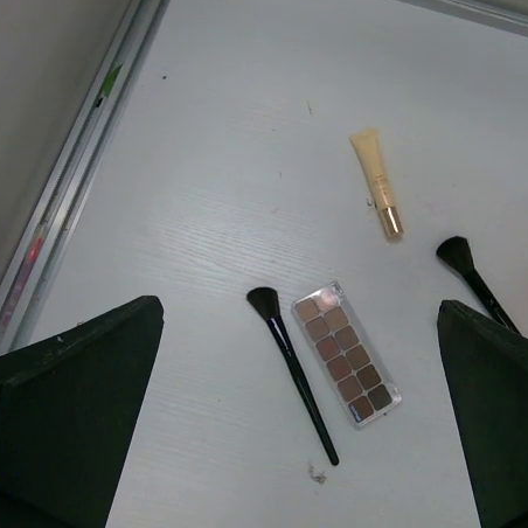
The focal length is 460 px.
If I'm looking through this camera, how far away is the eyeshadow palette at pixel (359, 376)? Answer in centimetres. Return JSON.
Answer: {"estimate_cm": 42.8}
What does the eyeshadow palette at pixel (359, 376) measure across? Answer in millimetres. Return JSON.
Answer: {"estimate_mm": 52}
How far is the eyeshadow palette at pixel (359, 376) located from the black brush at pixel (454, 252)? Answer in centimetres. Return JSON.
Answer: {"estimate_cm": 15.9}
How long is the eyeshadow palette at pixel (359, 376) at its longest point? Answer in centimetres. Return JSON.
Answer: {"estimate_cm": 13.0}
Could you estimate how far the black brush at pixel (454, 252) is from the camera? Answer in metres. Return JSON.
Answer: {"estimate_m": 0.465}
